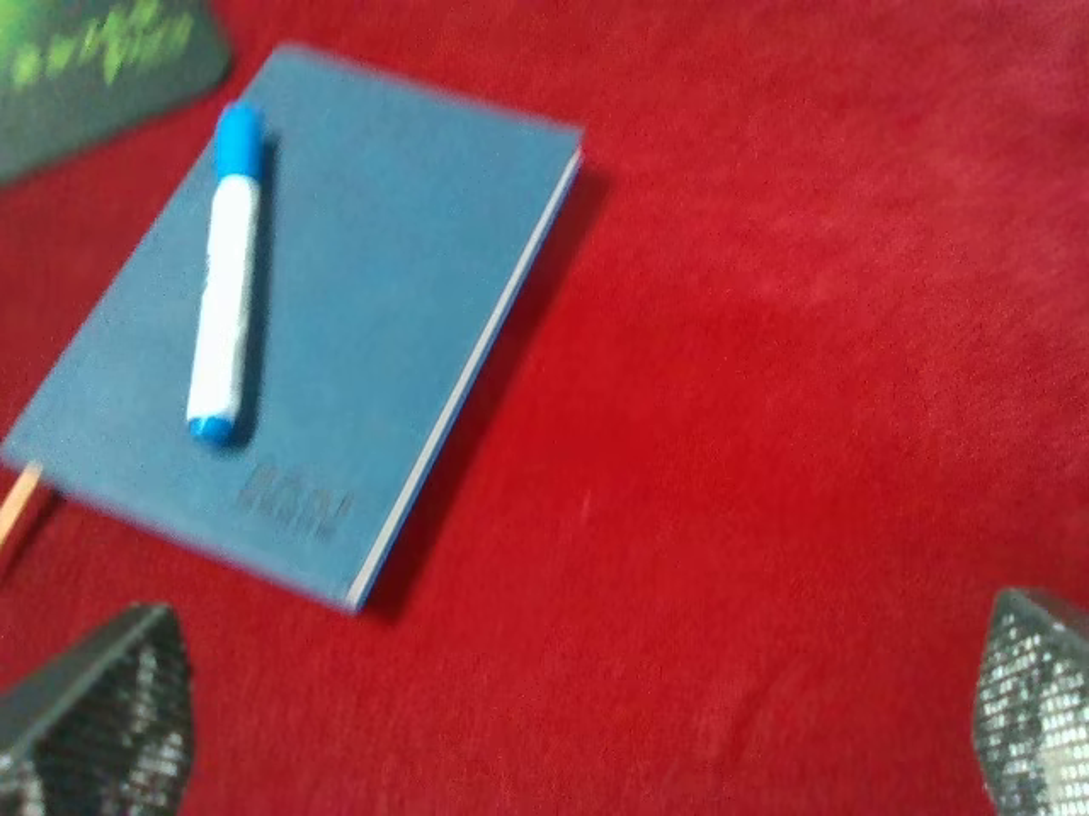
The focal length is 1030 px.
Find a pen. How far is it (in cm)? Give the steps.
Position in the image: (232, 225)
Edge pixels: (206, 273), (250, 277)
Apparent size = √((250 − 206)² + (277 − 273)²) = 44 px
Physical size ≈ 1.7 cm
Distance from the camera = focal length × physical size / apparent size = 1030 × 1.7 / 44 = 39.8 cm
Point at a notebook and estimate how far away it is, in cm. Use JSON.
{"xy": [414, 196], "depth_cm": 43.5}
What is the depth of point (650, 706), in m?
0.356
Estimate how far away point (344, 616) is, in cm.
37.7
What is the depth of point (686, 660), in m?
0.362
